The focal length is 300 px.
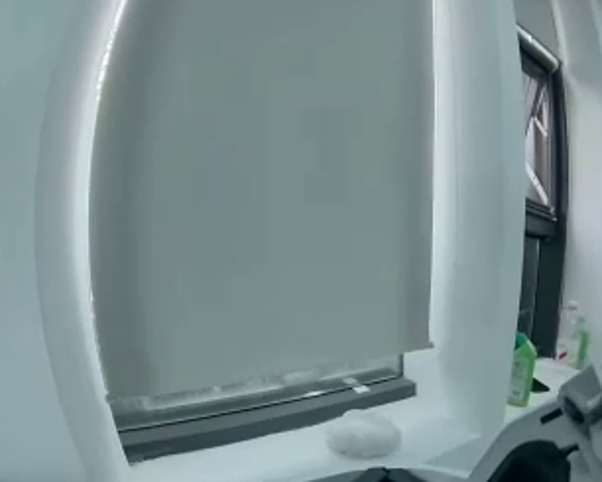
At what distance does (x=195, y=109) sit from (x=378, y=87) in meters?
0.39

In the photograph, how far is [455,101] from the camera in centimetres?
66.2

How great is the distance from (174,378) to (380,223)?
52.4cm

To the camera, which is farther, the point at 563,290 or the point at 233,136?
the point at 563,290

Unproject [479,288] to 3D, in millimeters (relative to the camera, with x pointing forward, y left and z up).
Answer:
(573, -387, -89)

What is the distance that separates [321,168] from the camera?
62.9 centimetres

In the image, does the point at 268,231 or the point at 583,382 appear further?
the point at 268,231

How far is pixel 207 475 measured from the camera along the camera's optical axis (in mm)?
483

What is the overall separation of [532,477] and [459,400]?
0.59 meters

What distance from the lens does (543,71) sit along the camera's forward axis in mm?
1023

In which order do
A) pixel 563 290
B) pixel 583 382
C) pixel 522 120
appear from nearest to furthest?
pixel 583 382
pixel 522 120
pixel 563 290

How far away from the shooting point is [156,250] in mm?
533

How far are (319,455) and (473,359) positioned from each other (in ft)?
1.37

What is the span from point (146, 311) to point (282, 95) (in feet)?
1.56

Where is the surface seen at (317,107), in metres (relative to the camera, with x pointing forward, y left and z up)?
(0.634, -0.026, 0.279)

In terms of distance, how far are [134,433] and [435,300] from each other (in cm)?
80.1

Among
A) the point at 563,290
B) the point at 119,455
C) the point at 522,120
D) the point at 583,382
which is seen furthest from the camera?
the point at 563,290

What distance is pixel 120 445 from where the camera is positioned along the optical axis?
50.5cm

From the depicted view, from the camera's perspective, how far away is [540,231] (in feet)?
3.14

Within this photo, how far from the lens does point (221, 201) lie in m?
0.57

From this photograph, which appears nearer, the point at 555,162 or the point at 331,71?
the point at 331,71

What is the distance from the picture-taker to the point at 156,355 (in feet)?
1.68

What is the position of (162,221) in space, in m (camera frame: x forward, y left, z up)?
(0.540, 0.243, 0.041)
